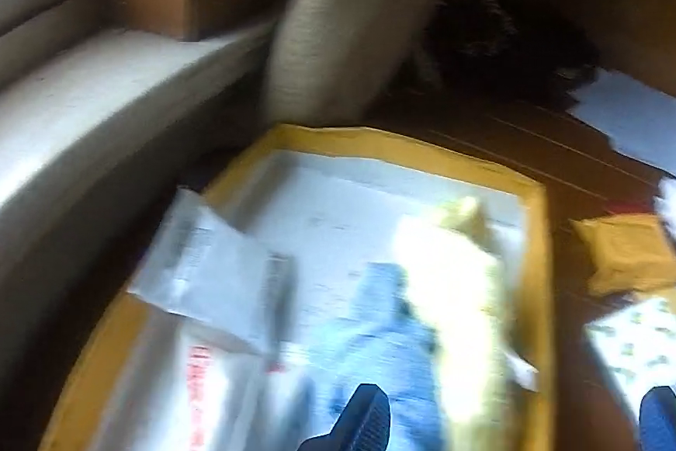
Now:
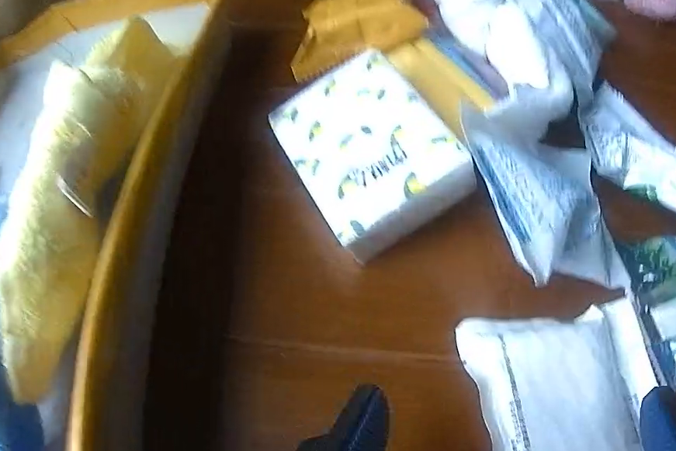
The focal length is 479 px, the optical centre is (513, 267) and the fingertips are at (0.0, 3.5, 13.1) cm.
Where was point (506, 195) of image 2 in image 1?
out of view
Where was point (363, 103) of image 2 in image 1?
[660, 338]
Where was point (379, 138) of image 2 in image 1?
[673, 367]
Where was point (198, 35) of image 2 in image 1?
[540, 239]
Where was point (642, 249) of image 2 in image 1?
out of view
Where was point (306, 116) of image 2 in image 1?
[621, 336]
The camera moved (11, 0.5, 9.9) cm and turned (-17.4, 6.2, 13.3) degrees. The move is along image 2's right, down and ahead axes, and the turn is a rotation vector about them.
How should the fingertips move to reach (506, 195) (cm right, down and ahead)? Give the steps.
Match in image 1: out of view, so can't triangulate
Depth by eye ≈ 15.2 cm
Right of the camera = (x - centre x) · depth / focal length = (506 - 513) · 15.2 / 479 = -0.2 cm
Down from the camera = (y - centre y) · depth / focal length = (195 - 267) · 15.2 / 479 = -2.3 cm
Offset = (right, down, depth) - fingertips = (-0.2, -2.3, 15.2) - (0.0, 3.5, 13.1) = (-0.2, -5.8, 2.1) cm
Between the fingers? no
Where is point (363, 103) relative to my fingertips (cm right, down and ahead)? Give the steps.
Match in image 1: (660, 338)
Lens distortion: too large to triangulate
Depth by eye ≈ 16.8 cm
Right of the camera ≈ -5.7 cm
Down from the camera ≈ -6.2 cm
Offset = (right, down, depth) - fingertips = (-5.7, -6.2, 16.8) - (0.0, 3.5, 13.1) = (-5.7, -9.7, 3.7) cm
Between the fingers? no
